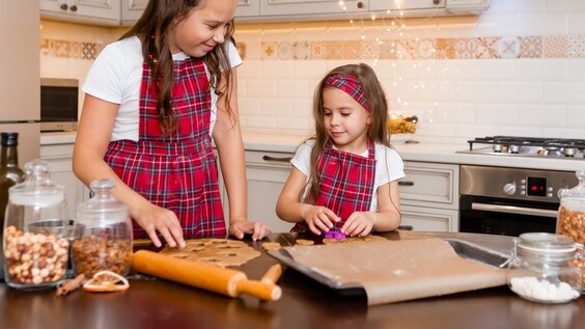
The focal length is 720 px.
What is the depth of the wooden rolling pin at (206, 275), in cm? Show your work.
Opposite edges: (131, 256), (280, 295)
Physical size: about 23.5 cm
Size in pixels = sqrt((280 - 131)^2 + (295 - 256)^2) = 154 px
Depth = focal length * physical size / size in pixels = 720 * 23.5 / 154 = 109.9 cm
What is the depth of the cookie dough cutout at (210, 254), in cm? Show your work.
Opposite edges: (161, 252), (260, 252)
Physical size: about 18.3 cm
Size in pixels = 260 - 161 = 99 px
Depth = focal length * physical size / size in pixels = 720 * 18.3 / 99 = 133.1 cm
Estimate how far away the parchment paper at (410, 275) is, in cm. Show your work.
Opposite edges: (284, 250), (508, 274)
Physical size: about 36.7 cm
Size in pixels = sqrt((508 - 284)^2 + (274 - 250)^2) = 225 px
Depth = focal length * physical size / size in pixels = 720 * 36.7 / 225 = 117.4 cm
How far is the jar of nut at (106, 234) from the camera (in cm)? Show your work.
Opposite edges: (104, 179), (103, 270)
Physical size: about 14.4 cm
Size in pixels = sqrt((104 - 103)^2 + (270 - 179)^2) = 91 px
Depth = focal length * physical size / size in pixels = 720 * 14.4 / 91 = 113.9 cm
